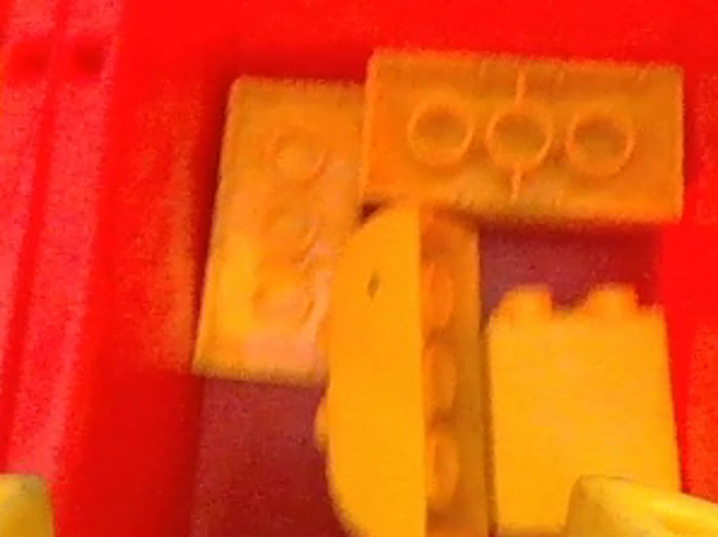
Input: Reading the image line by line, starting at the top like a page of text, which of the small flat-faced yellow plastic brick at <502, 138> or the yellow rectangular plastic brick at <577, 374> comes later?
Output: The yellow rectangular plastic brick.
Input: Which way should the gripper drift, right or left, to steer clear of the small flat-faced yellow plastic brick at <502, 138>?
Output: Left.
Input: If a pan meant to centre the small flat-faced yellow plastic brick at <502, 138> went the right way but far too far, which edge of the view would the small flat-faced yellow plastic brick at <502, 138> drift toward, left or right?
Output: Left.
Input: With a dark bar growing down from the image's top, would the yellow rectangular plastic brick at <577, 374> stay uncovered longer than the small flat-faced yellow plastic brick at <502, 138>?
Output: Yes.
Input: With the camera looking straight north, which compass direction, east or west, leads from the orange lego at <287, 193> toward the yellow rectangular plastic brick at <577, 374>?
Output: East.
Input: In a mirrored copy of the camera image, which side of the orange lego at <287, 193> would the yellow rectangular plastic brick at <577, 374> appear on: left or right?
Output: Left.
